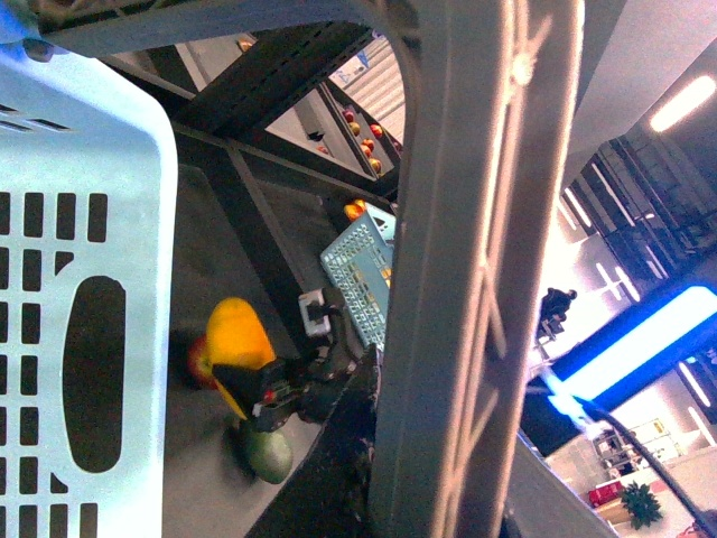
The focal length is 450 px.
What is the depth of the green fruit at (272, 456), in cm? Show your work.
True span ≈ 6.6 cm
Endpoints: (241, 447), (291, 462)
Span in pixels = √((291 − 241)² + (462 − 447)²) = 52 px
Depth = focal length × true span ÷ span in pixels = 450 × 6.6 ÷ 52 = 57.1 cm
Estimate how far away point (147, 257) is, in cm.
23.3
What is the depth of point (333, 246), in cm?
105.8
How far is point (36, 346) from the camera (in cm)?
22.7
